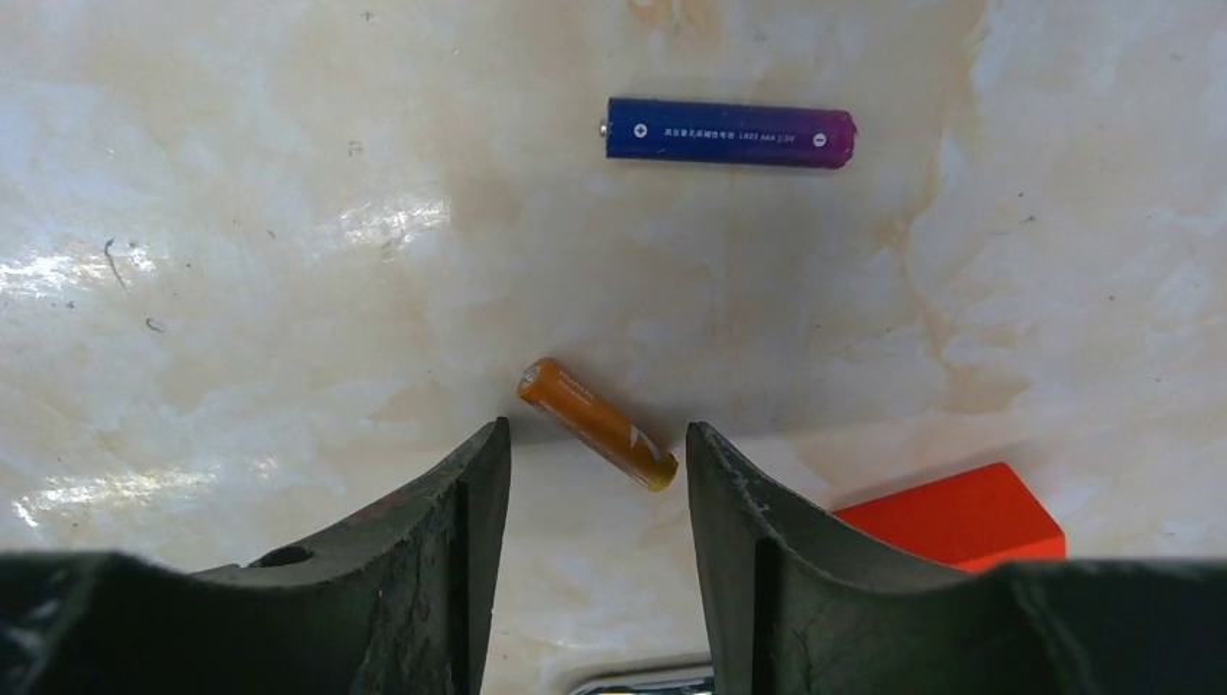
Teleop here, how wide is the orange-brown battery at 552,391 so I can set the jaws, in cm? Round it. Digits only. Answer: 1
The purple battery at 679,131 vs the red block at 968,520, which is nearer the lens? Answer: purple battery
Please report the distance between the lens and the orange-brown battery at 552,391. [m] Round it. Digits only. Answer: 0.14
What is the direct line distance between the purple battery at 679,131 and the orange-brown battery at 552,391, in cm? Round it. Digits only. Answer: 6
